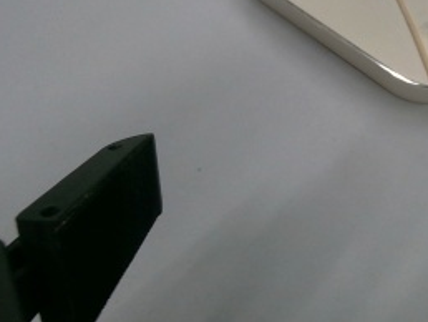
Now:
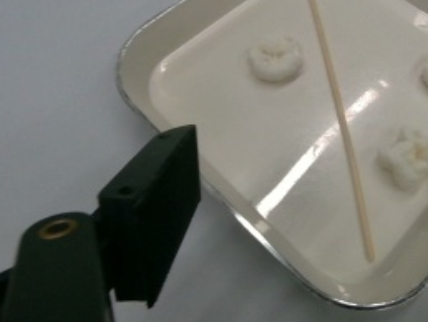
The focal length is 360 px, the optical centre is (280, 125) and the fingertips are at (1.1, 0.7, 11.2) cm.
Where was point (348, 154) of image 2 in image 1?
[410, 26]
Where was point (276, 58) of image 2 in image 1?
out of view
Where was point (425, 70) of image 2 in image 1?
out of view
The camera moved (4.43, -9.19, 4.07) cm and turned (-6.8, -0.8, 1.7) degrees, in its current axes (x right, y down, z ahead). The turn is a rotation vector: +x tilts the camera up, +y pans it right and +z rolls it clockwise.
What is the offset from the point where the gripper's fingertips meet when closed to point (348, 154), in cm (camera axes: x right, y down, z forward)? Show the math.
Same point in image 1: (410, 26)
Lens distortion: small
Without the rotation = (410, 26) rotated by (6.8, 0.8, -1.7) degrees = (418, -27)
Shift in y = -27 - 154 = -181 px
Pixels from centre = -27 - 125 = -152 px
Depth = (focal length · move down - pixels from centre · move ahead) / shift = (360 · (-9.19) - (-152) · 4.07) / (-181) = (-3308.4 - (-618.64)) / (-181) = -2689.76 / (-181) = 14.9 cm
Right of the camera = (x - centre x) · depth / focal length = (348 - 280) · 14.9 / 360 = 2.8 cm
Down from the camera = (y - centre y) · depth / focal length = (154 - 125) · 14.9 / 360 = 1.2 cm
Offset = (right, down, depth) - fingertips = (2.8, 1.2, 14.9) - (1.1, 0.7, 11.2) = (1.7, 0.5, 3.7) cm
Between the fingers? no
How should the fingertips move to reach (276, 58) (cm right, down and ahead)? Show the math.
Same point in image 1: out of view, so can't triangulate
Estimated depth ≈ 16.0 cm
Right of the camera = (x - centre x) · depth / focal length = (276 - 280) · 16.0 / 360 = -0.2 cm
Down from the camera = (y - centre y) · depth / focal length = (58 - 125) · 16.0 / 360 = -3.0 cm
Offset = (right, down, depth) - fingertips = (-0.2, -3.0, 16.0) - (1.1, 0.7, 11.2) = (-1.3, -3.7, 4.8) cm
Between the fingers? no
